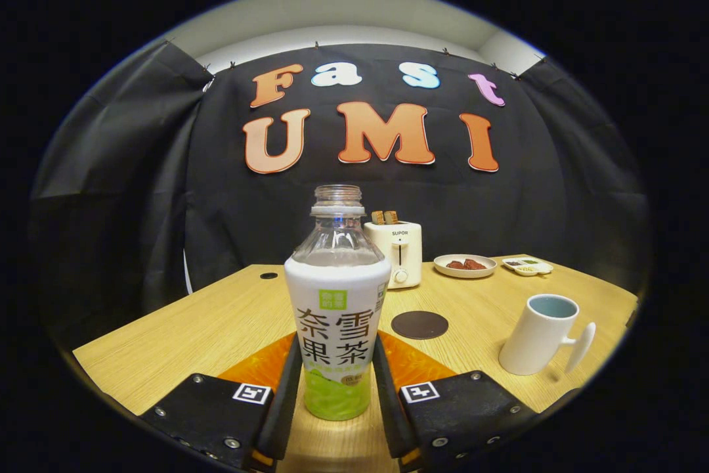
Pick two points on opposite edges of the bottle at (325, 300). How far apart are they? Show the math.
Actual size ≈ 4.6 cm
Edge pixels: (289, 294), (380, 309)
Size in the image = √((380 - 289)² + (309 - 294)²) = 92 px
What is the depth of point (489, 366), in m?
0.156
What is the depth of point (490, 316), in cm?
25.8
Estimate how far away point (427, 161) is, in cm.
66.4
